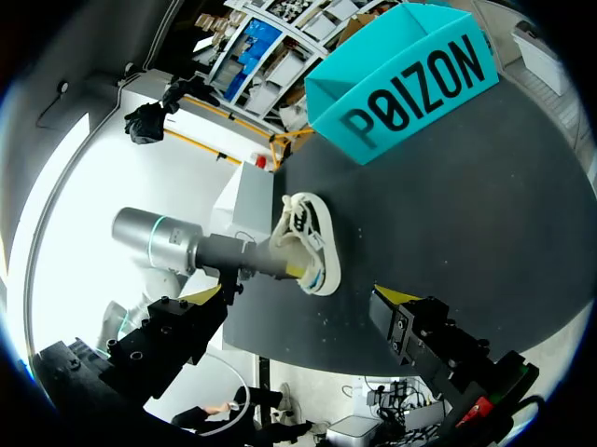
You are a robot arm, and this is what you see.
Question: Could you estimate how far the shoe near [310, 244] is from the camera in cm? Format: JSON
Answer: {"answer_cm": 37.1}

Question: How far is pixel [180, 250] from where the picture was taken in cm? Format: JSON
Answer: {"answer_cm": 27.5}

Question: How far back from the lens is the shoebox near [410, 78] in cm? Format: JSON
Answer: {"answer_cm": 21.5}

